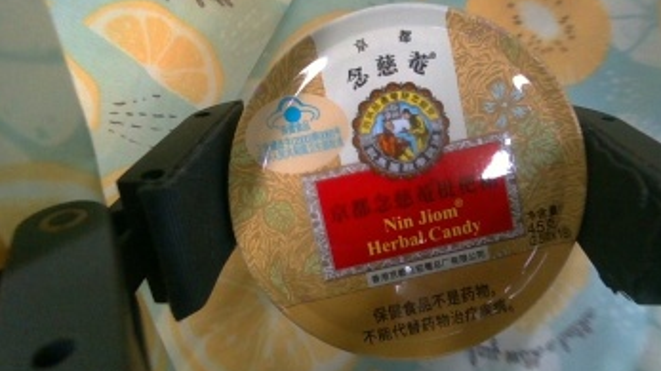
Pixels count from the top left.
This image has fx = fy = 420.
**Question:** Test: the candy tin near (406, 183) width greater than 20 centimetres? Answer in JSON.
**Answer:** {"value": false}

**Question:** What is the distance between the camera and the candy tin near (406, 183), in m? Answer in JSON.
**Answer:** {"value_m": 0.080}

